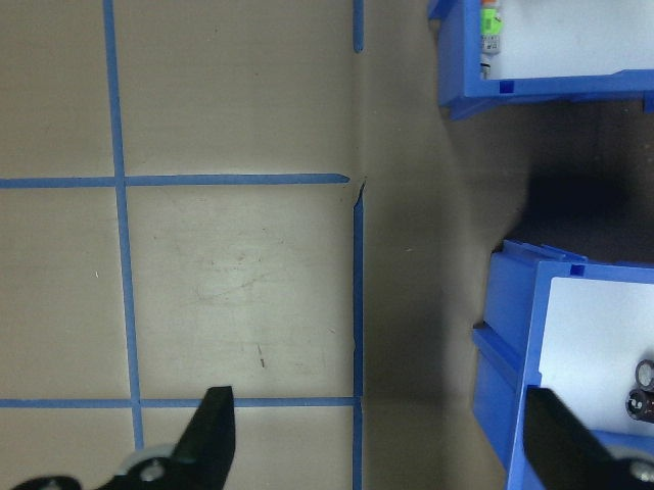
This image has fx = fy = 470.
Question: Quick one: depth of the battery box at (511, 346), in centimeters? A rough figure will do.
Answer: The camera is 41 cm from the battery box at (511, 346).

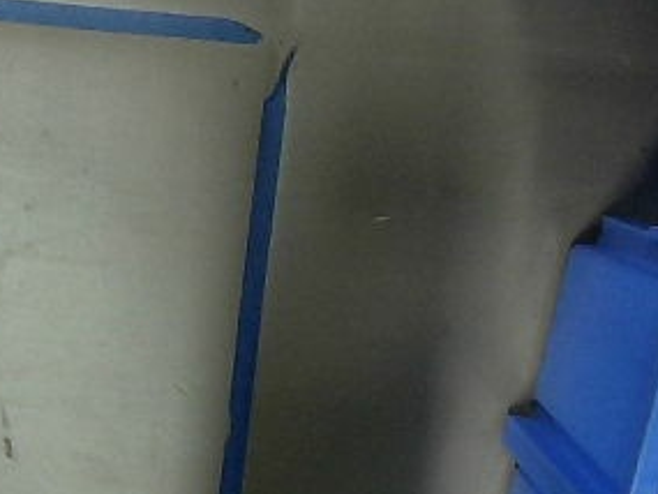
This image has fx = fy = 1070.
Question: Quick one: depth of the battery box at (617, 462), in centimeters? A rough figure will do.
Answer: The camera is 39 cm from the battery box at (617, 462).

